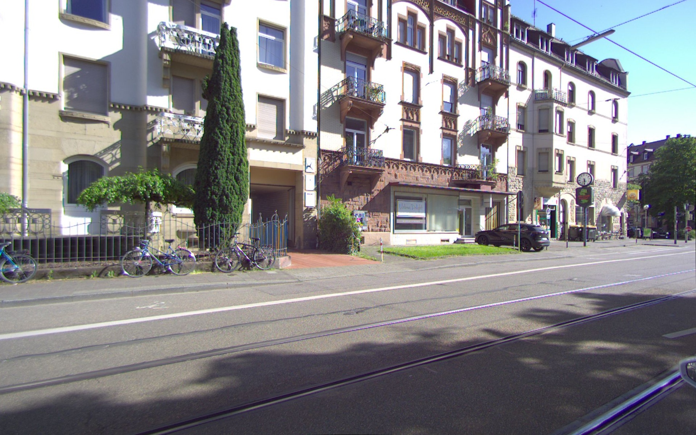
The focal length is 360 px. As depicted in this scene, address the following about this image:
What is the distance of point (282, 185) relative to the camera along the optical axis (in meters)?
20.6

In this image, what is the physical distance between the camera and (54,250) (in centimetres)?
1042

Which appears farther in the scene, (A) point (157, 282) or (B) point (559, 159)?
(B) point (559, 159)

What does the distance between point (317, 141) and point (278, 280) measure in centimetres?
1091

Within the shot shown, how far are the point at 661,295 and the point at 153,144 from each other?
16826 mm

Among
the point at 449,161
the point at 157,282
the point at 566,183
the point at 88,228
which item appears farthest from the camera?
the point at 566,183

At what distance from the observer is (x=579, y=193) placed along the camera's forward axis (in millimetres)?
25727

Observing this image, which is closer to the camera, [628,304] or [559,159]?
[628,304]

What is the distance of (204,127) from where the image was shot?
11.0 meters

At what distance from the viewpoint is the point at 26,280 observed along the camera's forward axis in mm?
7999

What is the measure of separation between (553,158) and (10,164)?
33.4 metres

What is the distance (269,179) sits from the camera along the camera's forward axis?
18.2 meters

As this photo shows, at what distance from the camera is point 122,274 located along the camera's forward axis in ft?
29.7

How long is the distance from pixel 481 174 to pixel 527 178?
552cm

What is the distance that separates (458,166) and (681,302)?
18539 millimetres

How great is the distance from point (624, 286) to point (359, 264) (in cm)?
742

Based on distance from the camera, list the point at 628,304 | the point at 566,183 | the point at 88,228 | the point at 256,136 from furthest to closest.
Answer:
the point at 566,183 > the point at 256,136 > the point at 88,228 > the point at 628,304

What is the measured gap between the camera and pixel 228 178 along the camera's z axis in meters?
11.0

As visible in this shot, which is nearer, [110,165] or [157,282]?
[157,282]

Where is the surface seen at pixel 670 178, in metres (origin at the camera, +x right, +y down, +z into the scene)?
(42.83, -5.33, 47.87)

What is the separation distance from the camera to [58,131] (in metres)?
13.2

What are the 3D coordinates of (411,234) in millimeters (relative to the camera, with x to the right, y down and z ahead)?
(3809, 867, 22468)

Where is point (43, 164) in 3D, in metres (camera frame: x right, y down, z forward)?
(-11.22, -1.94, 13.03)
